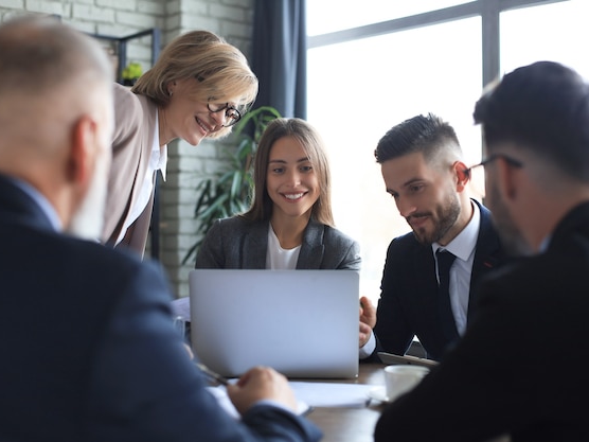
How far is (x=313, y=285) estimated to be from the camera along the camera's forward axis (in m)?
1.91

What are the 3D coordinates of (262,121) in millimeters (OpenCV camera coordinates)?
(-198, -609, 4779)

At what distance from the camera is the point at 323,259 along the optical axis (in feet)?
9.08

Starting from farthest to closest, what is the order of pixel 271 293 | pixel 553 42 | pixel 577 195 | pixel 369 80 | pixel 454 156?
pixel 369 80 → pixel 553 42 → pixel 454 156 → pixel 271 293 → pixel 577 195

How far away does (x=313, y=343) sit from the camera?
192 cm

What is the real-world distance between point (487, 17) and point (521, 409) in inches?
128

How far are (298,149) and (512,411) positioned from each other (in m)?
1.95

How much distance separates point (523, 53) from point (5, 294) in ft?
11.1

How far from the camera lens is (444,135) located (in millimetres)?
2438

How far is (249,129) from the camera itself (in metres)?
4.91

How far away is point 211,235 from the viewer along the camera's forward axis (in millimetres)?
2896

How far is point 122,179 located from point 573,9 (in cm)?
232

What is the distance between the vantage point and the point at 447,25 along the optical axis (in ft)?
13.7

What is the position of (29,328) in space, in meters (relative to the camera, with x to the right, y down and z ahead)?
(-0.31, 0.12, 0.90)

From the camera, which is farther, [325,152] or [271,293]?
[325,152]

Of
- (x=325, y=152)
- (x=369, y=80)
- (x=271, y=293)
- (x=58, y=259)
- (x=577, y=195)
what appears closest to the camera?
(x=58, y=259)

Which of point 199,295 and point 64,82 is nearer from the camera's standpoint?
point 64,82

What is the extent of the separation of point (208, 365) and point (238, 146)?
3.09m

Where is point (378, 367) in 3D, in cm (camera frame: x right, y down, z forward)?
(23, 40, 216)

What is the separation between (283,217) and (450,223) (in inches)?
30.3

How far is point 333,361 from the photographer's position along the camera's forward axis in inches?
76.5

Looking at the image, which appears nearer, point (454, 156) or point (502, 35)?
point (454, 156)

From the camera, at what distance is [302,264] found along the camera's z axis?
2.77 metres
